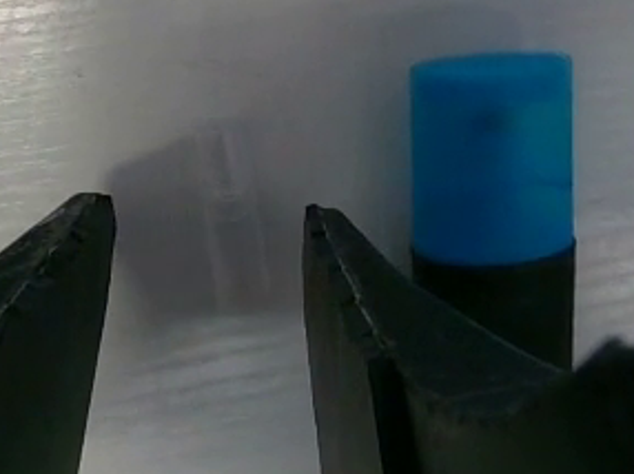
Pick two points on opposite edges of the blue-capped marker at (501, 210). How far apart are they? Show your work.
Actual size ≈ 2.6 cm
Edges: (413, 210), (573, 210)
Apparent size = 573 − 413 = 160 px
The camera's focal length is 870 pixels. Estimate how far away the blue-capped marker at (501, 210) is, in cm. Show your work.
Distance from the camera = focal length × actual size / apparent size = 870 × 2.6 / 160 = 14.1 cm
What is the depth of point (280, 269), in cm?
15.8
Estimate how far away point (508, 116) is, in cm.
13.7
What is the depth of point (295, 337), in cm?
16.1
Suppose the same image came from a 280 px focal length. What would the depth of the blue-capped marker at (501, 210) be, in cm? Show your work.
Distance from the camera = focal length × actual size / apparent size = 280 × 2.6 / 160 = 4.5 cm
